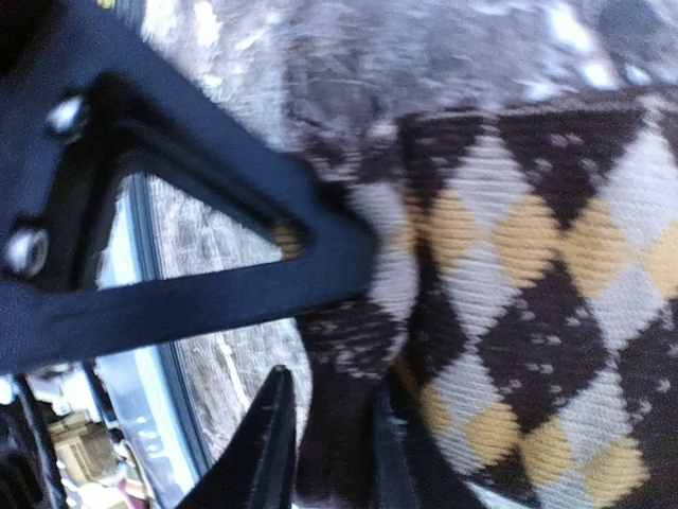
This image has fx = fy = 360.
Prompt: What's the depth of pixel (154, 104) in this frame? Tell me briefly.
Response: Approximately 5.2 cm.

Prompt: For this image, determine the depth of pixel (148, 167). Answer in a sentence.
Response: I'd say 7.0 cm.

Prompt: Find the distance between pixel (370, 33) and pixel (94, 249). Answer in a sentence.
Response: My estimate is 8.1 cm.

Prompt: camera to pixel (555, 336) distance pls
Tell me briefly.
Response: 5.7 cm or so.

Prompt: How far away does pixel (256, 167) sit from the point where this was shot? Tell me briefly.
Response: Depth: 6.4 cm.

Prompt: How far away from the viewer does pixel (94, 249) sit? Tell me briefly.
Response: 6.1 cm from the camera.

Prompt: Please estimate how far pixel (256, 167) lies from pixel (555, 336). Tell me briefly.
Response: 6.3 cm or so.

